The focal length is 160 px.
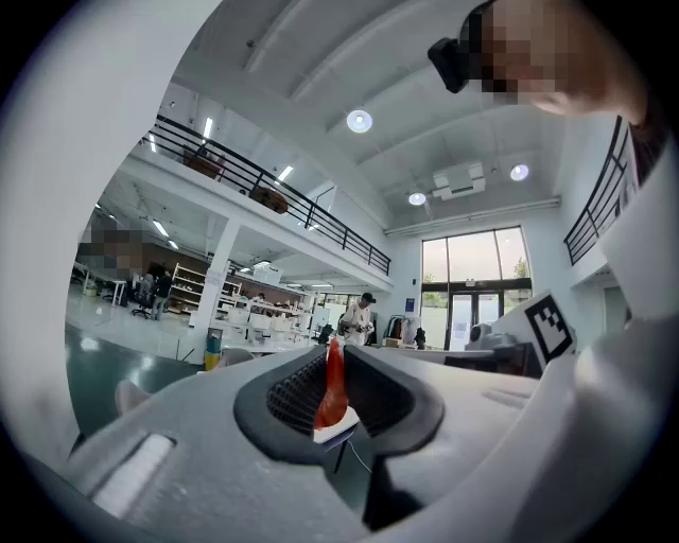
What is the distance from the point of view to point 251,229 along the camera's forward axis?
253.2 cm

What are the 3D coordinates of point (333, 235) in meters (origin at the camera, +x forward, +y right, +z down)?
(4.450, -0.085, -0.935)

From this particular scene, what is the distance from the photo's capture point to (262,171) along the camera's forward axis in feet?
9.15

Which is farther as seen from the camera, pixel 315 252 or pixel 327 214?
pixel 327 214

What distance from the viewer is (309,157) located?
12.040 feet

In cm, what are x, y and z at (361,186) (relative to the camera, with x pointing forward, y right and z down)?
(502.8, 83.2, -281.3)

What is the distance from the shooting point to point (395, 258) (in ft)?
20.17

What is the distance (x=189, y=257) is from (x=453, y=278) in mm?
9840

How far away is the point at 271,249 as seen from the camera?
411.0 cm

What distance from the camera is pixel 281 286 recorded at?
2.92 metres

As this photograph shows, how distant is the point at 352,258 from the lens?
420.4 centimetres

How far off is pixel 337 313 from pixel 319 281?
199.2 cm

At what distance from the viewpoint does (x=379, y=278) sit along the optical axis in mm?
5129

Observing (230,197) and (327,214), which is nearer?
(230,197)

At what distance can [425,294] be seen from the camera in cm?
509.7

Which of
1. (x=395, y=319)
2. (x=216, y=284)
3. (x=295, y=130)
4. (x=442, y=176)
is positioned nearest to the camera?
(x=216, y=284)

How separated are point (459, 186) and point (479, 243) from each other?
2.23 m

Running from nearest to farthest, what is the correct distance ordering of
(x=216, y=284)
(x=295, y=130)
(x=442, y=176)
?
1. (x=216, y=284)
2. (x=295, y=130)
3. (x=442, y=176)

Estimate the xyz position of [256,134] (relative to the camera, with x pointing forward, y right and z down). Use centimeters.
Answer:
(363.0, -240.0, -403.9)

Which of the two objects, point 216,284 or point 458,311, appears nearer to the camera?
point 216,284

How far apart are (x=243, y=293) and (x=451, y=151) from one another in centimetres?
924.4

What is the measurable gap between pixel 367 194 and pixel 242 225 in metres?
4.34

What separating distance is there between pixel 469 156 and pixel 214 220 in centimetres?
674.1
